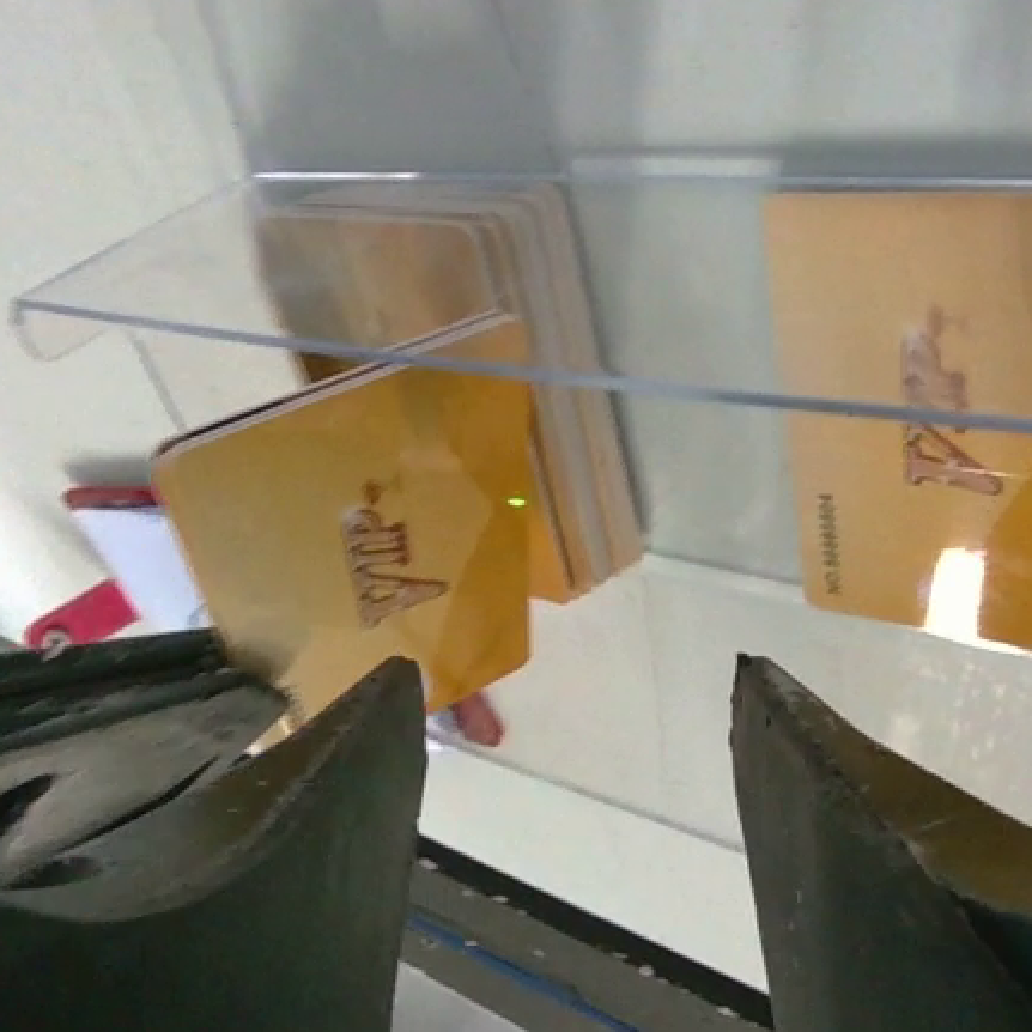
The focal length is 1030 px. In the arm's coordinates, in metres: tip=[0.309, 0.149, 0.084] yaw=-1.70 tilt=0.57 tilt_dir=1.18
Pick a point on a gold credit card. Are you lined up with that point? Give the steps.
Gold credit card: pixel (949, 295)
Where the gripper would land: (771, 432)
Offset right in the picture: about 0.026 m
Offset up in the picture: about 0.038 m
Picture right, in the arm's axes = (cos(yaw), sin(yaw)) = (cos(-1.70), sin(-1.70)) = (-0.129, -0.992)
Picture up, in the arm's axes = (-sin(yaw), cos(yaw)) = (0.992, -0.129)
Move = offset right * picture right + offset up * picture up = 0.026 * (-0.129, -0.992) + 0.038 * (0.992, -0.129) = (0.034, -0.031) m
Goal = tip + move = (0.309, 0.149) + (0.034, -0.031) = (0.343, 0.118) m
Distance to move = sqrt(0.034^2 + (-0.031)^2) = 0.046 m
Lined up (within 0.02 m)? 0.046 >= 0.02, so no
